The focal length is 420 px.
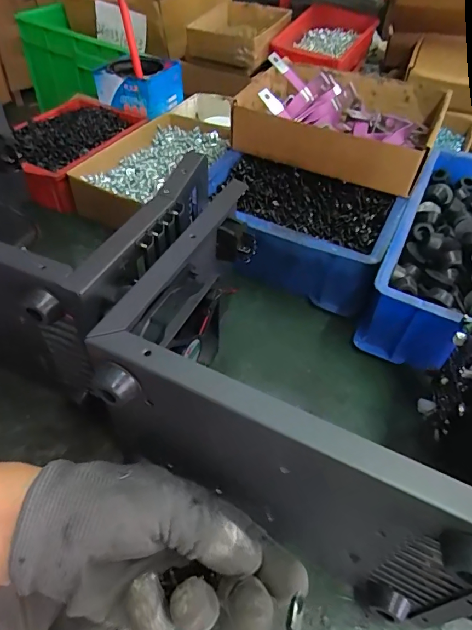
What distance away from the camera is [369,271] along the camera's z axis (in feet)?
1.272

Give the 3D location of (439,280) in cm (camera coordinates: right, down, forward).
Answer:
(18.8, -3.2, 38.9)

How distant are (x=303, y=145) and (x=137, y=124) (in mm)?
266

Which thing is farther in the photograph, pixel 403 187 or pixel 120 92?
pixel 120 92

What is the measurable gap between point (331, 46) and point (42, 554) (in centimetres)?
93.1

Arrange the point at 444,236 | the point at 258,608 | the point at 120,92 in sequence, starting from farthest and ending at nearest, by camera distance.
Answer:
the point at 120,92
the point at 444,236
the point at 258,608

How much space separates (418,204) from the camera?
1.477 ft

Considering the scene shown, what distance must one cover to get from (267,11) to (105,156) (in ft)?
1.783

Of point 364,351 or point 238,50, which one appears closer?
point 364,351

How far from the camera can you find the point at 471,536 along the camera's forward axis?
17.0 cm

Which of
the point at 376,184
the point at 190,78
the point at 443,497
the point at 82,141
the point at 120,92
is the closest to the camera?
the point at 443,497

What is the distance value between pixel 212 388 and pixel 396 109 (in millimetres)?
536

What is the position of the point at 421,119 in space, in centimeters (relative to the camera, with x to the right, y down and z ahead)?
(25.0, -26.4, 56.9)

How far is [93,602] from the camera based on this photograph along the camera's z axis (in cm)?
21.0

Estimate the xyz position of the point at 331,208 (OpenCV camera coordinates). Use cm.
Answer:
(10.8, -11.9, 47.6)

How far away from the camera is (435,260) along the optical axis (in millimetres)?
404

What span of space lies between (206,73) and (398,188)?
20.59 inches

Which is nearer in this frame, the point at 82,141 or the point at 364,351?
the point at 364,351

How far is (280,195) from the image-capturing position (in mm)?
496

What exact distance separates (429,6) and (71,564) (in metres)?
0.888

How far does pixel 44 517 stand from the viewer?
0.203 metres

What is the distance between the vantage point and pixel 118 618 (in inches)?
8.67

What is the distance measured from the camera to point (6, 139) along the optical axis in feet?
1.339
